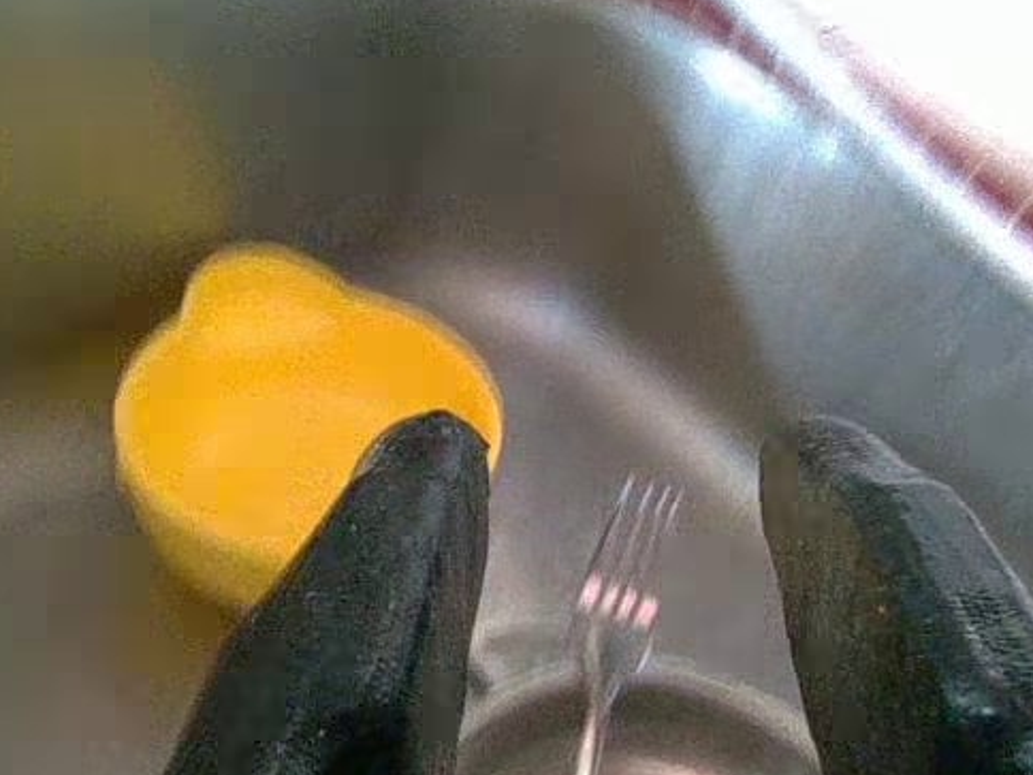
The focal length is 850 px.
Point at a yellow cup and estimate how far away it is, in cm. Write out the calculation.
Location: (272, 410)
Endpoints: (127, 491), (426, 316)
Span in pixels = sqrt((426 - 127)^2 + (491 - 316)^2) = 346 px
Physical span: about 10.5 cm
Distance = focal length * physical span / span in pixels = 850 * 10.5 / 346 = 25.8 cm
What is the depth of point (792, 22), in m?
0.35
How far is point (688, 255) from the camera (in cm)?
32.4
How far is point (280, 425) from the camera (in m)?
0.27
